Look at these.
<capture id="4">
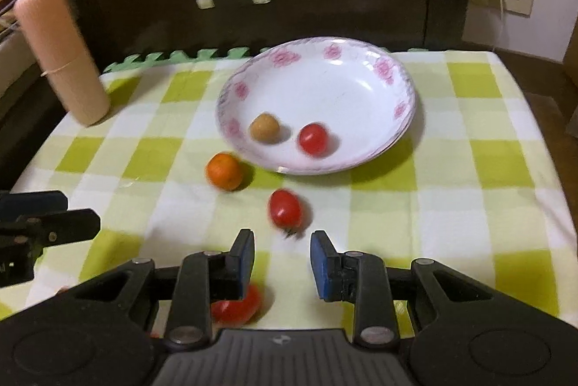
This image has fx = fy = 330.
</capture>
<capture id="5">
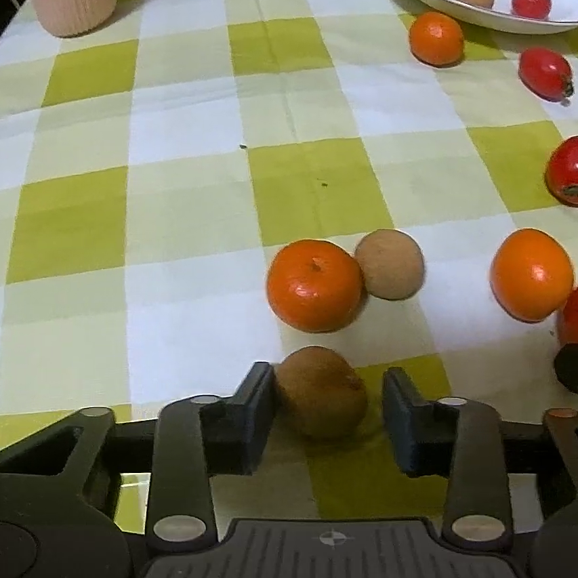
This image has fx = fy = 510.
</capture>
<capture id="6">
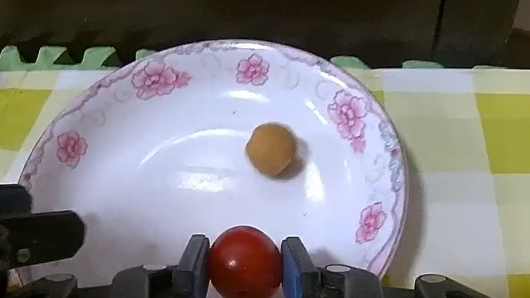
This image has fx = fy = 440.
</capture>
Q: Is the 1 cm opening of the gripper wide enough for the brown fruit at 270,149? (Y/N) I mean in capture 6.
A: N
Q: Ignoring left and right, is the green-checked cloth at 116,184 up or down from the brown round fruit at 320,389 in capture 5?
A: up
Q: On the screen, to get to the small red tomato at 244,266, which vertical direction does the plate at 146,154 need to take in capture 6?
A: down
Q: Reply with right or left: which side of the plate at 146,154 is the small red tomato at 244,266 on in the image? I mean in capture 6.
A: right
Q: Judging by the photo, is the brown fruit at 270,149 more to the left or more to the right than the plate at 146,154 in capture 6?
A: right
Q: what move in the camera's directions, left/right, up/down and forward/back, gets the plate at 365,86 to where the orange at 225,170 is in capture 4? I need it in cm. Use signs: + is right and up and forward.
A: (-13.2, -8.4, -5.2)
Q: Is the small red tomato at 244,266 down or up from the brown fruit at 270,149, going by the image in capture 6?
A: down
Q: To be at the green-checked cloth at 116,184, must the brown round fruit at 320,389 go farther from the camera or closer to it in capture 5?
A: farther
